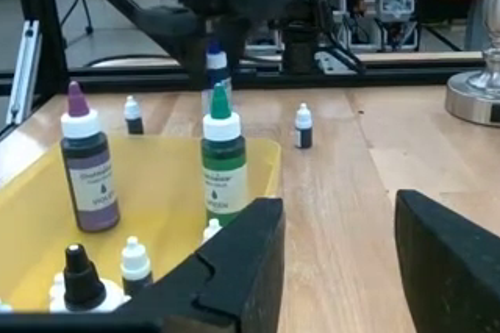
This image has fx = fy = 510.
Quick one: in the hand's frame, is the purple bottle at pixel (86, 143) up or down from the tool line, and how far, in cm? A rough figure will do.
down: 9 centimetres
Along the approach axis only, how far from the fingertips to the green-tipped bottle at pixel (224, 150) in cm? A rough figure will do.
24 centimetres
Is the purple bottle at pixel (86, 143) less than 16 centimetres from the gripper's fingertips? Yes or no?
no
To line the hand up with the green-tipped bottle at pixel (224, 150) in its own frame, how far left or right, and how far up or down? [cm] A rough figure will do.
left: 6 centimetres, then down: 9 centimetres
